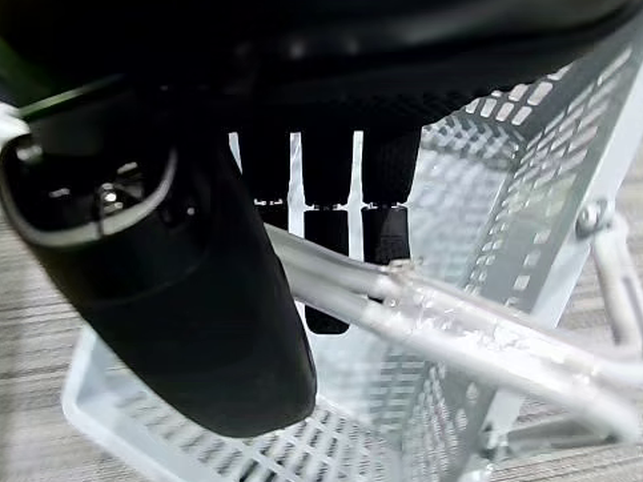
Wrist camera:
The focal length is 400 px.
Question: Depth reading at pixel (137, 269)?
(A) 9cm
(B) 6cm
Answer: (B) 6cm

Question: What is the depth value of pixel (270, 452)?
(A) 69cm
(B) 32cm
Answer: (B) 32cm

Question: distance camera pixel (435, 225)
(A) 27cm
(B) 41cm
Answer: (B) 41cm

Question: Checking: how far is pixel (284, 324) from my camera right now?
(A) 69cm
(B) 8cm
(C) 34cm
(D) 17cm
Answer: (B) 8cm

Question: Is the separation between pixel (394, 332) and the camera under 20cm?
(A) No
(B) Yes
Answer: (B) Yes

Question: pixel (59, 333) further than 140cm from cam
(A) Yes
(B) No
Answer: (B) No

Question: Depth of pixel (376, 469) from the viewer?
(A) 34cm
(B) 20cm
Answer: (A) 34cm

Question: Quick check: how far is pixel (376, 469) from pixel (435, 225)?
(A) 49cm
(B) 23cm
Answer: (B) 23cm

